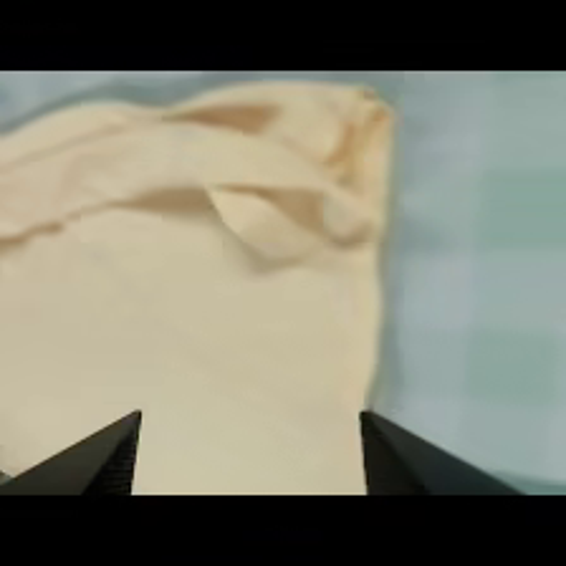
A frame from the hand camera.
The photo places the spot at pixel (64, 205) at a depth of 381 millimetres.
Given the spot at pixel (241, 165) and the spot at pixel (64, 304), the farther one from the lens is the spot at pixel (64, 304).
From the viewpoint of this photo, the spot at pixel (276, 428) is 365 millimetres away.
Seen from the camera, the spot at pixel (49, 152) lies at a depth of 377 millimetres.
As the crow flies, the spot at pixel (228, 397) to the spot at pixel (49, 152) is 198 millimetres.
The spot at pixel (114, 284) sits 382 millimetres from the camera.
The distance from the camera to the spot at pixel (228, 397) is 373 millimetres.
